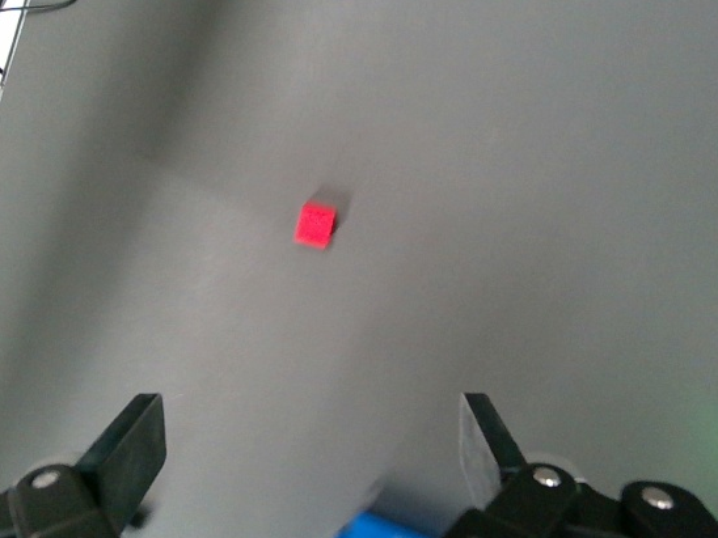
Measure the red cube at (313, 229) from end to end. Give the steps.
Real size ≈ 4.5 cm
Opposite edges: (310, 245), (320, 204)
Size in the image = √((320 - 310)² + (245 - 204)²) = 42 px
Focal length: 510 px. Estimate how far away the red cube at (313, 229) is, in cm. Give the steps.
Depth = focal length × real size / size in the image = 510 × 4.5 / 42 = 54.6 cm
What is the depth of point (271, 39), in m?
0.53
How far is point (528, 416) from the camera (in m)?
0.63
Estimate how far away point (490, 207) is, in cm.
56.4
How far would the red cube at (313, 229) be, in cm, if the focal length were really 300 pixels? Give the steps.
Depth = focal length × real size / size in the image = 300 × 4.5 / 42 = 32.1 cm
